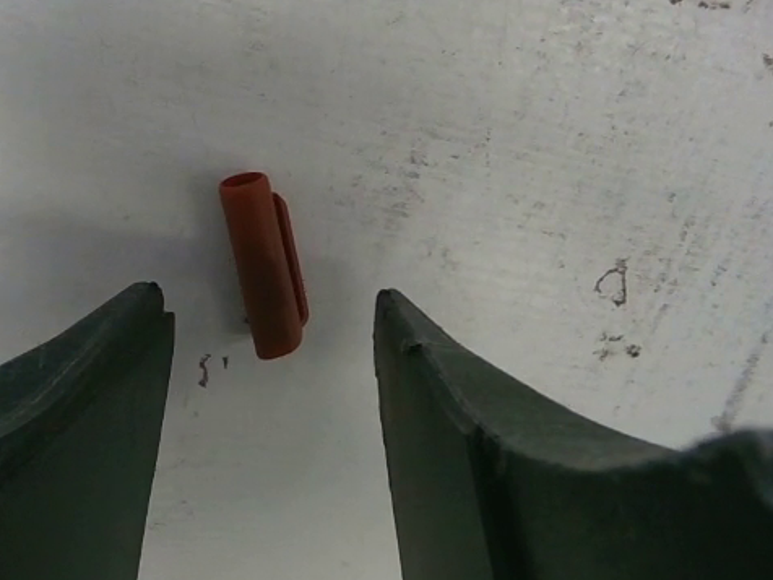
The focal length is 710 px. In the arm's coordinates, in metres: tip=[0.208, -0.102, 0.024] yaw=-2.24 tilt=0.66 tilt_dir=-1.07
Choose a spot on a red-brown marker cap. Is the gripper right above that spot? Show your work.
Red-brown marker cap: pixel (254, 207)
Where the gripper would land: (260, 288)
Offset right in the picture ≈ -0.001 m
Offset up in the picture ≈ 0.019 m
Picture right, in the arm's axes = (cos(yaw), sin(yaw)) = (cos(-2.24), sin(-2.24)) = (-0.620, -0.784)
Picture up, in the arm's axes = (-sin(yaw), cos(yaw)) = (0.784, -0.620)
Move = offset right · picture right + offset up · picture up = -0.001 · (-0.620, -0.784) + 0.019 · (0.784, -0.620) = (0.016, -0.011) m
New position = tip + move = (0.208, -0.102) + (0.016, -0.011) = (0.224, -0.113) m
Length of the move = √(0.016² + (-0.011)²) = 0.019 m
Lined up (within 0.02 m)? 0.019 < 0.02, so yes
